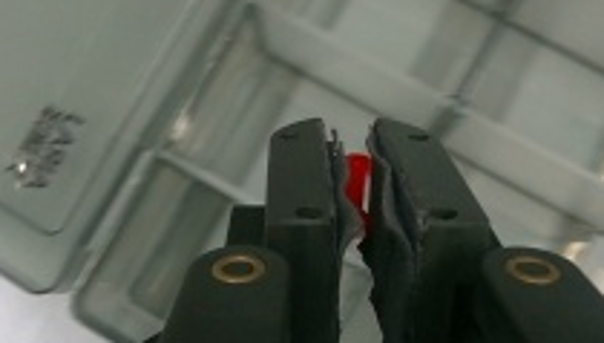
How much farther the lid at <10, 41> is than pixel <412, 108> from the camera: 3.1 centimeters.
